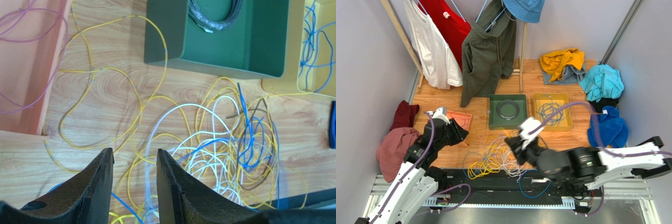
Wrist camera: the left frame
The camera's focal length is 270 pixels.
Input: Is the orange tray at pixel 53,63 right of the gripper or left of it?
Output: left
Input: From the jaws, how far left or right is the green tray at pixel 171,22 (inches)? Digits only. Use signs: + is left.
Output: -1.4
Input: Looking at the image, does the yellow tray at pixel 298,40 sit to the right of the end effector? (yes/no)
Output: yes
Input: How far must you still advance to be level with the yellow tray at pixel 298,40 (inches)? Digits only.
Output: 10.2
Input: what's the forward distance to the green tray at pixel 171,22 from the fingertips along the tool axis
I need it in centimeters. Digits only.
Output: 16.9
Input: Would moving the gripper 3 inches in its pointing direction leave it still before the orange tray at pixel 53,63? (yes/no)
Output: yes
